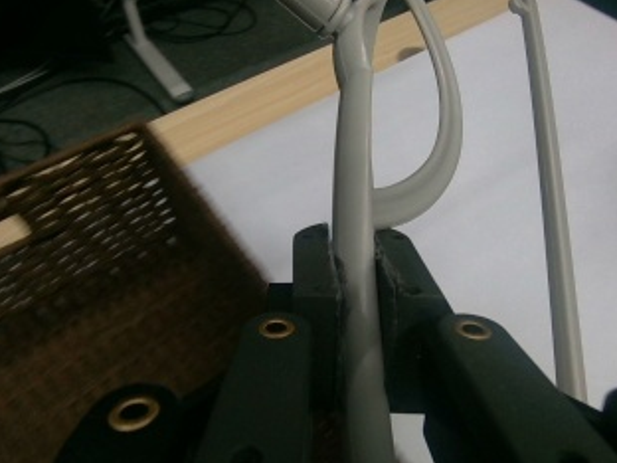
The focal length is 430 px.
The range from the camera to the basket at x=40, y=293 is 0.312 meters.
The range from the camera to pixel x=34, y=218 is 0.268 meters.
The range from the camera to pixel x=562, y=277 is 0.125 meters.
